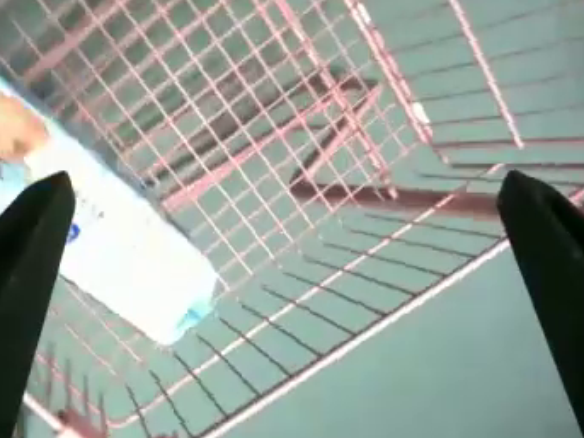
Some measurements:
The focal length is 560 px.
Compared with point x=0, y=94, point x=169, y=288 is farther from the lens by 52 millimetres.
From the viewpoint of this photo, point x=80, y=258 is 346 millimetres away.
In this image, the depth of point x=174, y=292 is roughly 379 millimetres.
